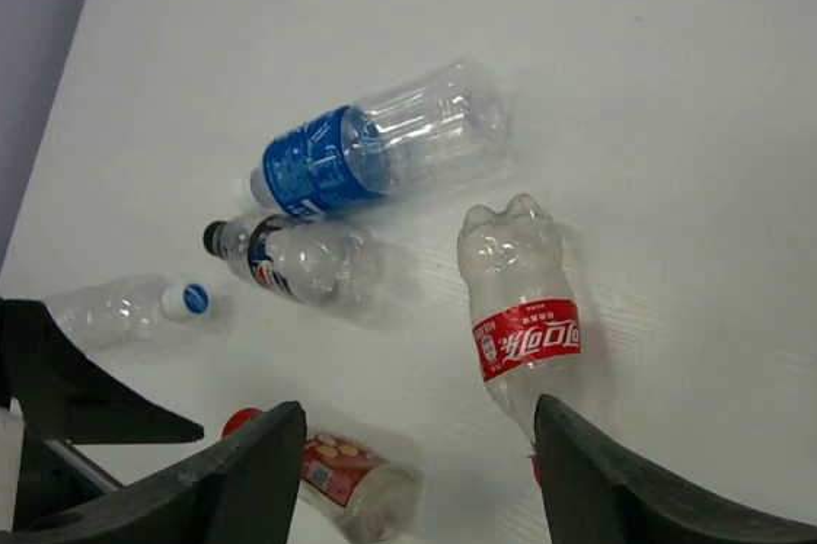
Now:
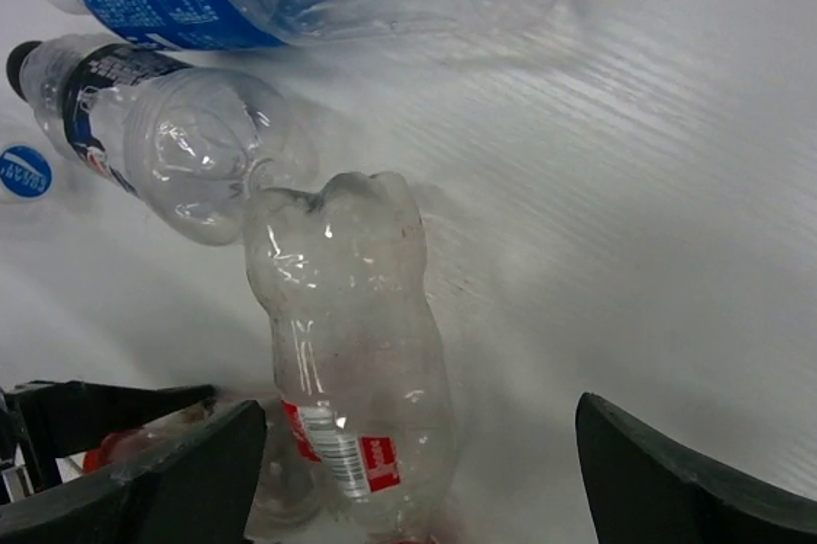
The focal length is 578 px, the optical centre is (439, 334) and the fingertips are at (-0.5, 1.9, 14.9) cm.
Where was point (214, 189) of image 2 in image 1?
[334, 274]
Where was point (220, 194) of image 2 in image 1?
[336, 276]
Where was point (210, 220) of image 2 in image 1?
[330, 289]
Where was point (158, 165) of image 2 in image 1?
[305, 261]
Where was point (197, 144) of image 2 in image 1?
[327, 250]
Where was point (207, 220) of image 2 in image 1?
[328, 289]
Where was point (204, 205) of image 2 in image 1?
[327, 281]
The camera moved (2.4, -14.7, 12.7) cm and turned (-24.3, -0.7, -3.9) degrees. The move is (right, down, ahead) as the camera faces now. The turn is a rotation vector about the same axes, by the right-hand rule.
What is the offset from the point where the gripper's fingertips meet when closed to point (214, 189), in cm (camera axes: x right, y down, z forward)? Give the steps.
Match in image 1: (334, 274)
Lens distortion: small
Corrected for the turn = (334, 274) rotated by (24.3, 0.7, 3.9) degrees = (340, -11)
Disparity in y = -11 - 189 = -200 px
Pixels from centre = -11 - 334 = -345 px
Depth = (focal length * move down - pixels from centre * move ahead) / disparity = (578 * (-14.7) - (-345) * 12.7) / (-200) = (-8496.6 - (-4381.5)) / (-200) = -4115.1 / (-200) = 20.6 cm
Right of the camera = (x - centre x) * depth / focal length = (214 - 439) * 20.6 / 578 = -8.0 cm
Down from the camera = (y - centre y) * depth / focal length = (189 - 334) * 20.6 / 578 = -5.2 cm
From the fingertips = (right, down, depth) - fingertips = (-8.0, -5.2, 20.6) - (-0.5, 1.9, 14.9) = (-7.5, -7.1, 5.7) cm
Between the fingers? no
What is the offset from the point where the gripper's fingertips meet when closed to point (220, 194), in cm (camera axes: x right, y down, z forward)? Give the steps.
Match in image 1: (336, 276)
Lens distortion: small
Corrected for the turn = (336, 276) rotated by (24.3, 0.7, 3.9) degrees = (342, -8)
Disparity in y = -8 - 194 = -202 px
Pixels from centre = -8 - 334 = -342 px
Depth = (focal length * move down - pixels from centre * move ahead) / disparity = (578 * (-14.7) - (-342) * 12.7) / (-202) = (-8496.6 - (-4343.4)) / (-202) = -4153.2 / (-202) = 20.6 cm
Right of the camera = (x - centre x) * depth / focal length = (220 - 439) * 20.6 / 578 = -7.8 cm
Down from the camera = (y - centre y) * depth / focal length = (194 - 334) * 20.6 / 578 = -5.0 cm
From the fingertips = (right, down, depth) - fingertips = (-7.8, -5.0, 20.6) - (-0.5, 1.9, 14.9) = (-7.3, -6.9, 5.7) cm
Between the fingers? no
